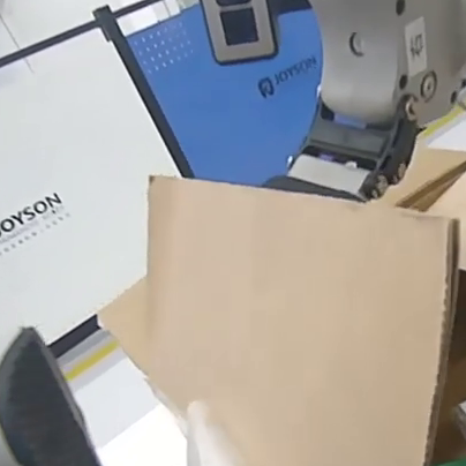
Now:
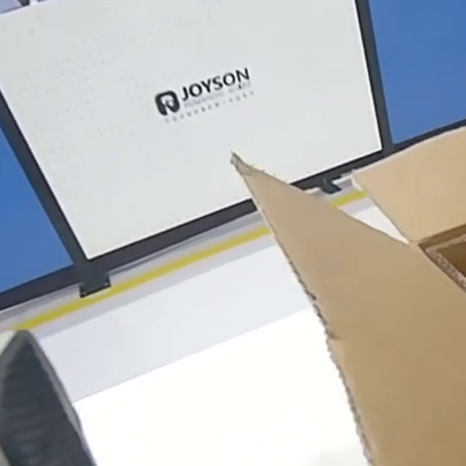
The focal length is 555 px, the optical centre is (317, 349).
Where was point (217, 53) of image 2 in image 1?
[25, 183]
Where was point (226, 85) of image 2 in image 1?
[39, 214]
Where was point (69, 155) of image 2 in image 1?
out of view
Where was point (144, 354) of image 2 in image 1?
out of view
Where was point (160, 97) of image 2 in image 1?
out of view
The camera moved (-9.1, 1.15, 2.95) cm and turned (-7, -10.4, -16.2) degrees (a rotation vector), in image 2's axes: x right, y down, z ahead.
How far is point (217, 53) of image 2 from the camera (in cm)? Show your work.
Same point in image 1: (25, 183)
Lens distortion: too large to triangulate
Depth by eye: about 219.0 cm
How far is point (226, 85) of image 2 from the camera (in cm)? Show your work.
Same point in image 1: (39, 214)
Lens distortion: too large to triangulate
Depth by eye: about 225.7 cm
